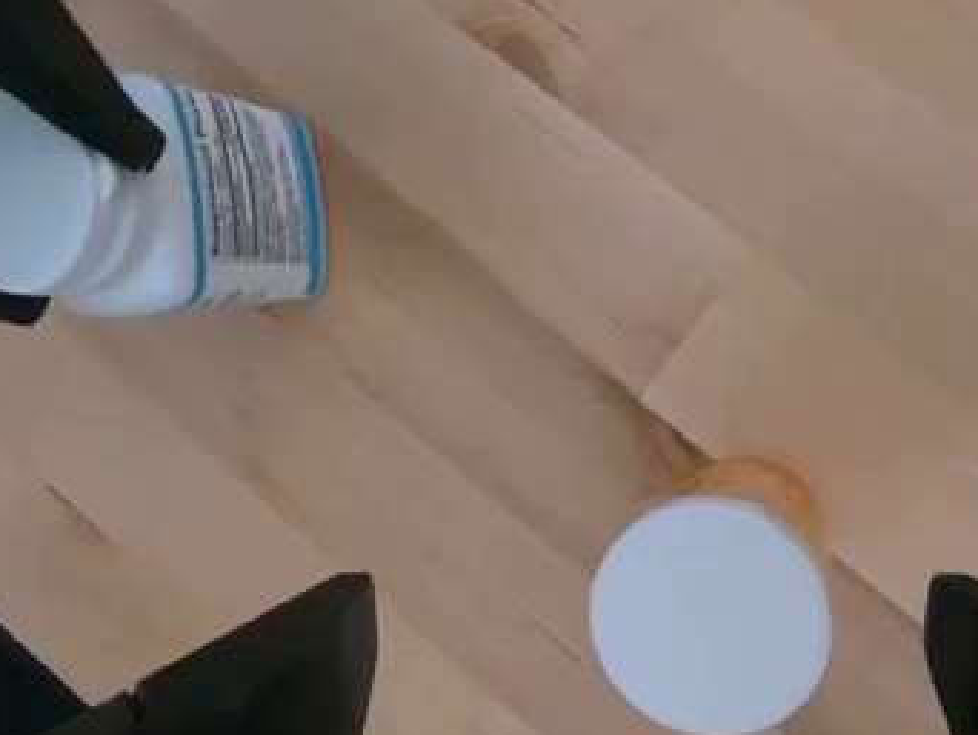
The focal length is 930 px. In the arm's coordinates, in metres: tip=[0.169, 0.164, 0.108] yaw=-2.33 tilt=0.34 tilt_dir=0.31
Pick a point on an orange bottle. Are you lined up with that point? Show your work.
Orange bottle: at (716, 610)
Going straight down, the gripper lands at: (735, 486)
Offset right in the image ~ -0.002 m
Offset up in the image ~ -0.023 m
Image right, in the arm's axes = (cos(yaw), sin(yaw)) = (cos(-2.33), sin(-2.33)) = (-0.688, -0.725)
Image up, in the arm's axes = (-sin(yaw), cos(yaw)) = (0.725, -0.688)
Move = offset right * image right + offset up * image up = -0.002 * (-0.688, -0.725) + (-0.023) * (0.725, -0.688) = (-0.015, 0.017) m
Target = tip + move = (0.169, 0.164) + (-0.015, 0.017) = (0.154, 0.181) m
Length of the move = sqrt((-0.015)**2 + 0.017**2) = 0.023 m
Lined up (within 0.02 m)? 0.023 >= 0.02, so no
